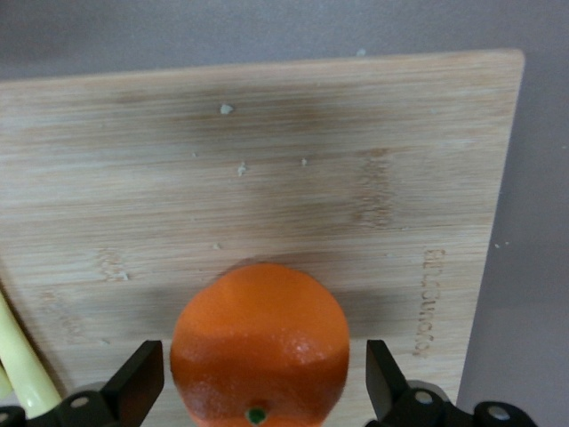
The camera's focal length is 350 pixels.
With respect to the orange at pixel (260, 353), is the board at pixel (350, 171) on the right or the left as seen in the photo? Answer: right
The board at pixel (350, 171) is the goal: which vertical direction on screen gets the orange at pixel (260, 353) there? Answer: up
